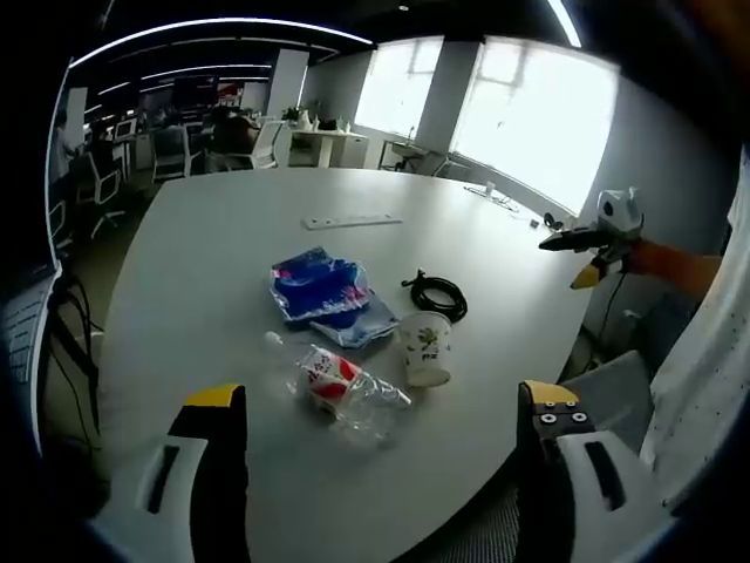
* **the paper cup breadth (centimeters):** 6
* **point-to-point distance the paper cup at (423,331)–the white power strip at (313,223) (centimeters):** 41
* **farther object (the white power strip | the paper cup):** white power strip
